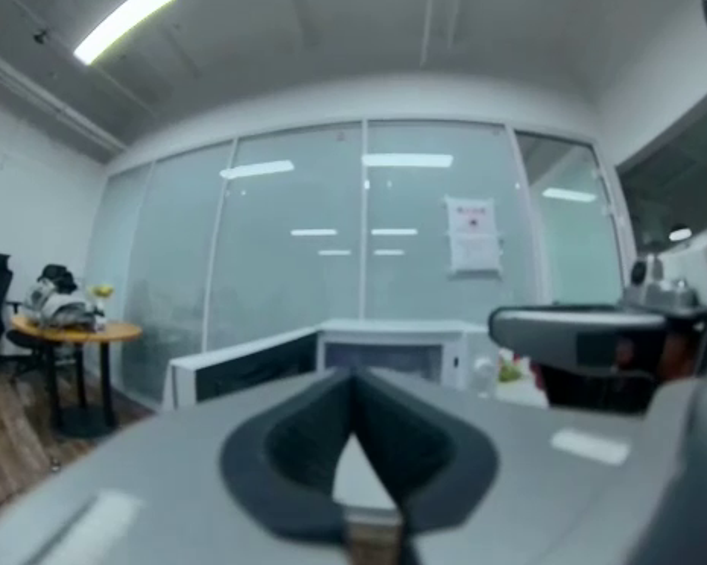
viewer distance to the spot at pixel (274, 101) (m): 1.54
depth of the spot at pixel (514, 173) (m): 1.27
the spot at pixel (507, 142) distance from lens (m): 1.29
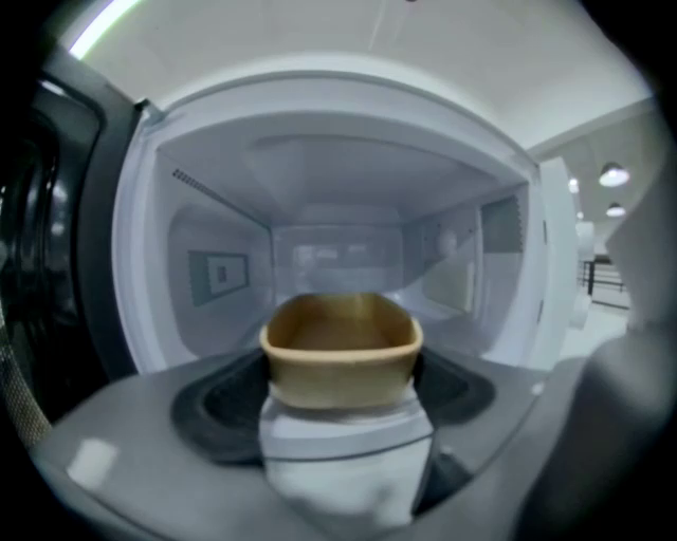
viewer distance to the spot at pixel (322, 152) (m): 0.10
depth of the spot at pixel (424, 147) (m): 0.08
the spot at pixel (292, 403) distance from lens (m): 0.07
